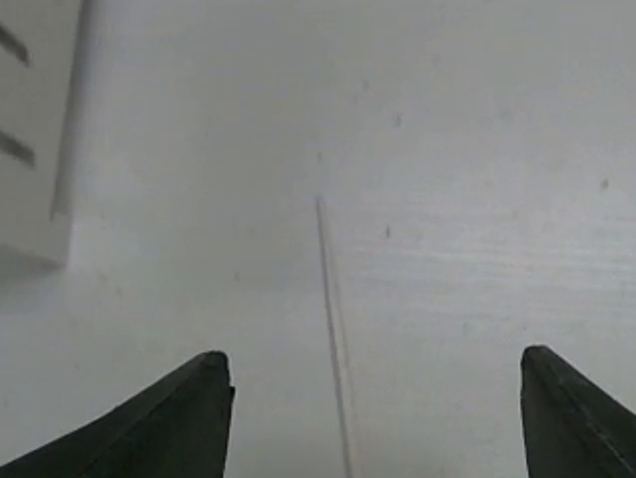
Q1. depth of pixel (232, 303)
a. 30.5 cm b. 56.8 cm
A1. a. 30.5 cm

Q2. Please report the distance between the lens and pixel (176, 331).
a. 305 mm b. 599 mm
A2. a. 305 mm

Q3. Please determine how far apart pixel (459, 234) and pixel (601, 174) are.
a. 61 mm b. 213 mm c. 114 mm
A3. a. 61 mm

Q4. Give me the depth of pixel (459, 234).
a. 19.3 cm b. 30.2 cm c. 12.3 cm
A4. b. 30.2 cm

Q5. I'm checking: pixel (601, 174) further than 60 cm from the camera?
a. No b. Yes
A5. a. No

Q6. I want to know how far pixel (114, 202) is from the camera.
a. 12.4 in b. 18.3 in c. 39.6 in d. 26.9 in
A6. a. 12.4 in

